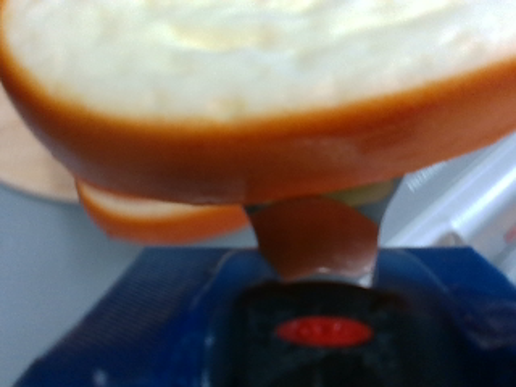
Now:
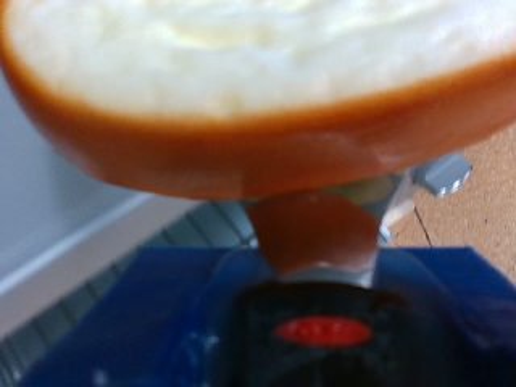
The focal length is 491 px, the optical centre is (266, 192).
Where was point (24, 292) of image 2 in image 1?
out of view
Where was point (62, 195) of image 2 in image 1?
out of view
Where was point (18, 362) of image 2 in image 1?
out of view
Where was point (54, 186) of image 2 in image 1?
out of view
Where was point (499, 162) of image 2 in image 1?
out of view
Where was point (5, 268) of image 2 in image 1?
out of view
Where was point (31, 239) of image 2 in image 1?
out of view
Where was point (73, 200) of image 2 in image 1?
out of view
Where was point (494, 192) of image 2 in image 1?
out of view
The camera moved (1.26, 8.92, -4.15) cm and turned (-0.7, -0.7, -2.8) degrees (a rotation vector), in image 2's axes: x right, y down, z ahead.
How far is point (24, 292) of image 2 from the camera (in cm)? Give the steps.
In image 1: out of view, so can't triangulate
Depth by eye ≈ 18.7 cm
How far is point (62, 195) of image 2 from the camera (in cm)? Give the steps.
In image 1: out of view, so can't triangulate
Depth by eye ≈ 19.4 cm
